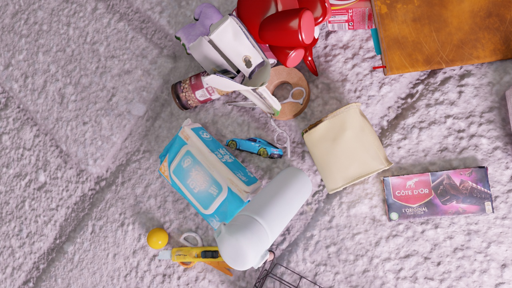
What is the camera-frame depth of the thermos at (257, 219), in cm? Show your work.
Opposite edges: (222, 258), (311, 181)
Real size parallel to the image plane ≈ 17.8 cm
Size in pixels = sqrt((311 - 222)^2 + (258 - 181)^2) = 118 px
Focal length ≈ 370 px
Depth = focal length * real size / size in pixels = 370 * 17.8 / 118 = 55.8 cm
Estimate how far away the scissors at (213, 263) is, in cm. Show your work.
Opposite edges: (179, 239), (232, 275)
Real size parallel to the image plane ≈ 12.0 cm
Size in pixels = sqrt((232 - 179)^2 + (275 - 239)^2) = 64 px
Depth = focal length * real size / size in pixels = 370 * 12.0 / 64 = 69.4 cm
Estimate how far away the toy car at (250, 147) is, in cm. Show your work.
Opposite edges: (227, 140), (283, 154)
Real size parallel to the image plane ≈ 10.3 cm
Size in pixels = sqrt((283 - 227)^2 + (154 - 140)^2) = 58 px
Depth = focal length * real size / size in pixels = 370 * 10.3 / 58 = 65.7 cm
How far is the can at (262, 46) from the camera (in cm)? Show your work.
Opposite edges: (234, 8), (275, 64)
Real size parallel to the image plane ≈ 12.4 cm
Size in pixels = sqrt((275 - 234)^2 + (64 - 8)^2) = 69 px
Depth = focal length * real size / size in pixels = 370 * 12.4 / 69 = 66.5 cm
